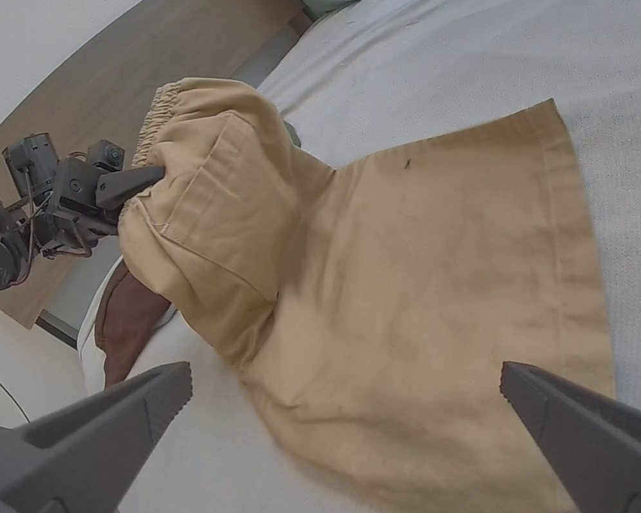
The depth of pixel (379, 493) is 155 mm.
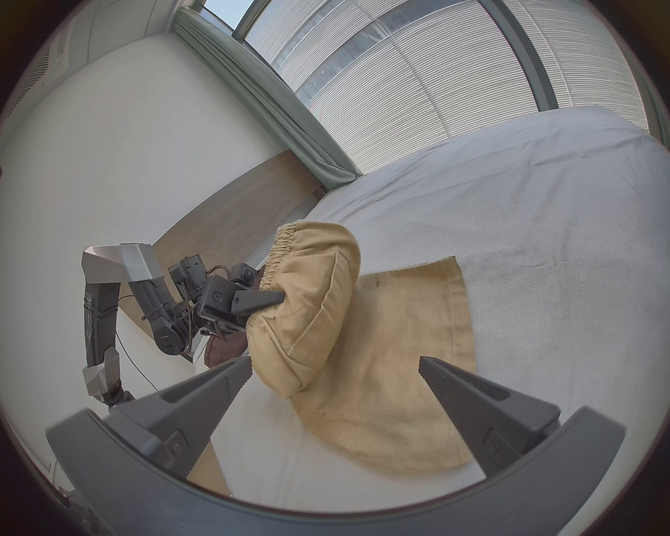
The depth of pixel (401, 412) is 148 mm.
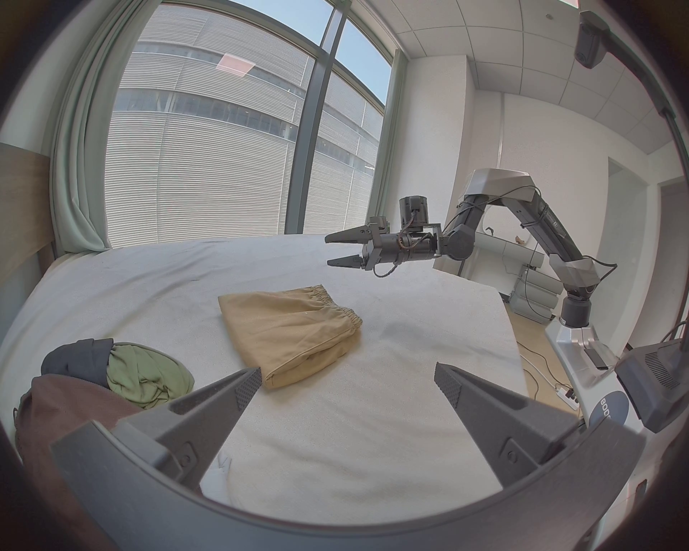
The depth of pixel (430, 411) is 231 mm.
